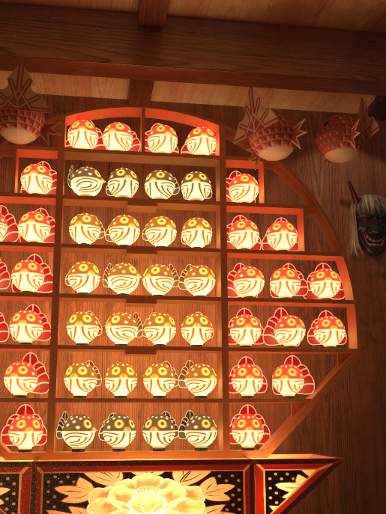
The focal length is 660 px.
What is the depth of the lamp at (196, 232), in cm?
300.3
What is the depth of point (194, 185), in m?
2.98
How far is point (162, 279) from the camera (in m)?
2.88
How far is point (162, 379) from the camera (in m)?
2.79
